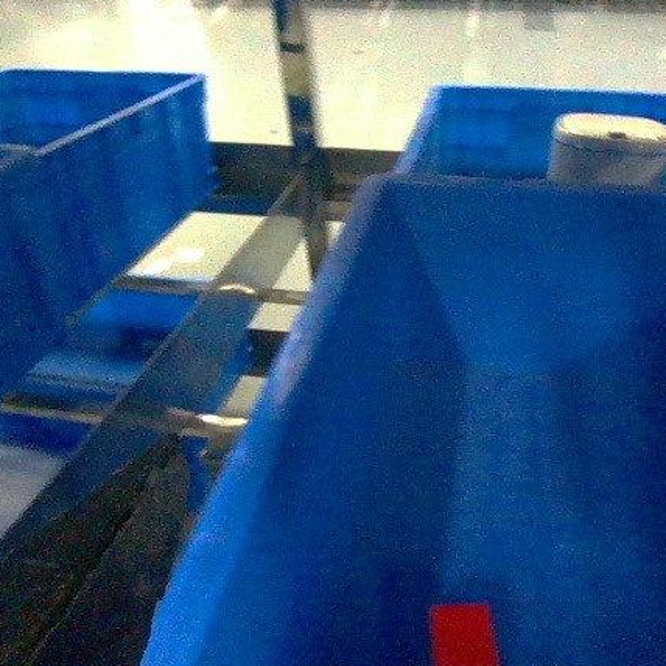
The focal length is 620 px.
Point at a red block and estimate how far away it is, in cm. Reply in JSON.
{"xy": [467, 641], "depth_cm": 30.9}
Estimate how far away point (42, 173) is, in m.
0.542
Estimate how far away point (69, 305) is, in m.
0.609
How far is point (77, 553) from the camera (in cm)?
7.1
